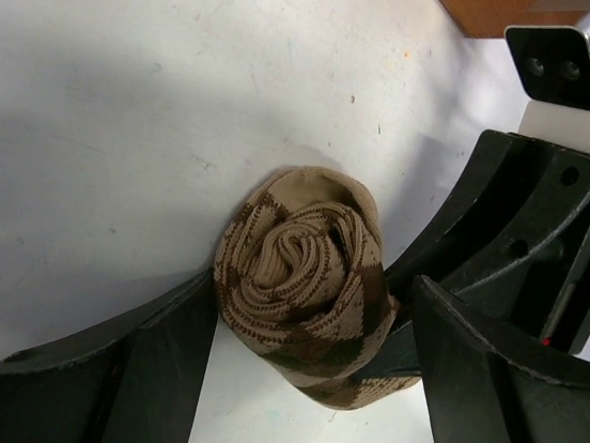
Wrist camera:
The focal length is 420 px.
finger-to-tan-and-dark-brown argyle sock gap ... 0.012m
